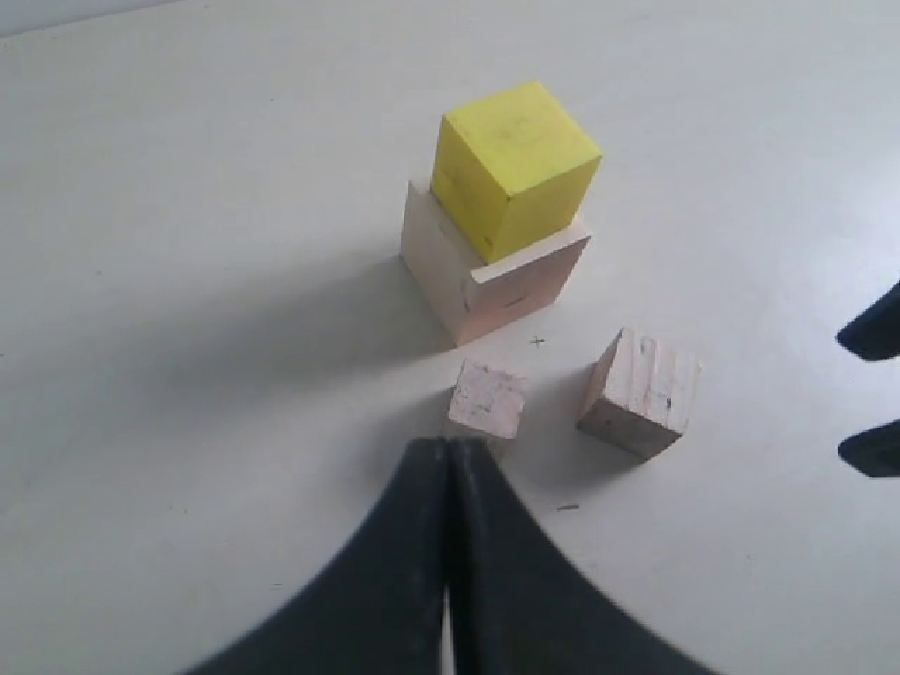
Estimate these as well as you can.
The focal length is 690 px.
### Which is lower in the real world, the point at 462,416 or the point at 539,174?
point at 462,416

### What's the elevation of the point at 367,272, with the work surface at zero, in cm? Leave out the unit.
0.0

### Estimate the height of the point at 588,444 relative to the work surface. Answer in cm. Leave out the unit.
0.0

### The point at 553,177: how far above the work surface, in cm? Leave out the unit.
13.9

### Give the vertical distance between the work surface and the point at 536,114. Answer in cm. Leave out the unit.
14.0

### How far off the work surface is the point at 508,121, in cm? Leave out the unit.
14.0

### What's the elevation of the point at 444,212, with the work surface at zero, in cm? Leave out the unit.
8.0

